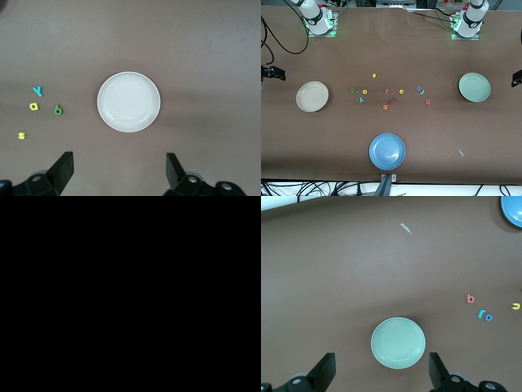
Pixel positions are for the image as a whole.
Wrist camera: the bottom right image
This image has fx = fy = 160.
Question: Quick one: depth of the green plate at (x=398, y=343)? Tell me briefly.
Answer: 593 mm from the camera.

Question: Please report the distance between the lens and pixel (x=398, y=385). Answer in a sentence.
Answer: It's about 620 mm away.

Question: What's the camera's distance to pixel (x=508, y=203)? Tell me briefly.
Answer: Looks like 538 mm.

Question: How distant is pixel (x=508, y=203) from the green plate at (x=398, y=343)? Tell me briefly.
Answer: Roughly 618 mm.

Question: Depth reading at pixel (x=506, y=330)? Tell me briefly.
Answer: Approximately 592 mm.

Question: Estimate depth: pixel (x=434, y=257). Tell me briefly.
Answer: About 563 mm.

Question: What's the camera depth reading for pixel (x=313, y=281)? Tell me briefly.
Answer: Somewhere near 575 mm.

